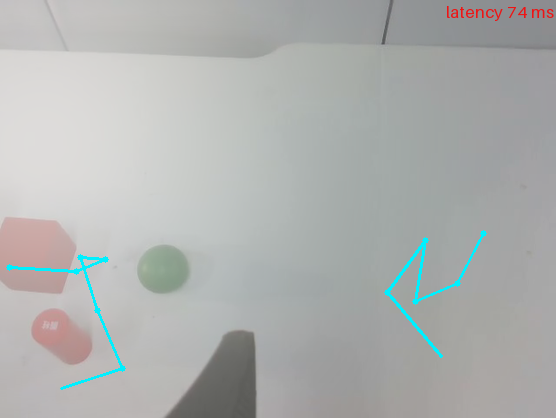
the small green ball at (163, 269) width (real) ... 5 cm
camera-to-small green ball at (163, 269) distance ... 45 cm
